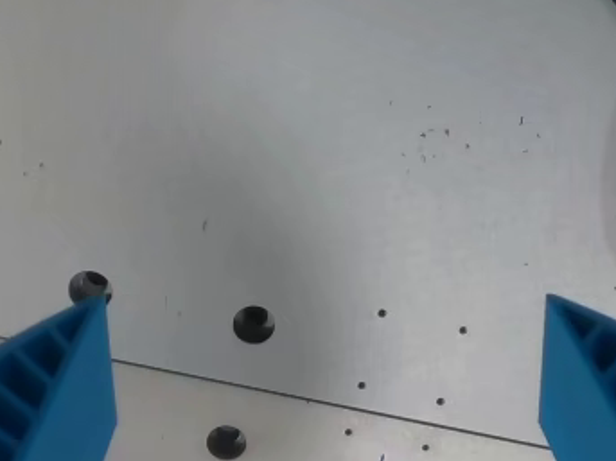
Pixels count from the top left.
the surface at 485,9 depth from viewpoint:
418 mm
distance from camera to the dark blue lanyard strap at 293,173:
Not in this picture
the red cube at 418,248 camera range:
Not found
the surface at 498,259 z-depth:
455 mm
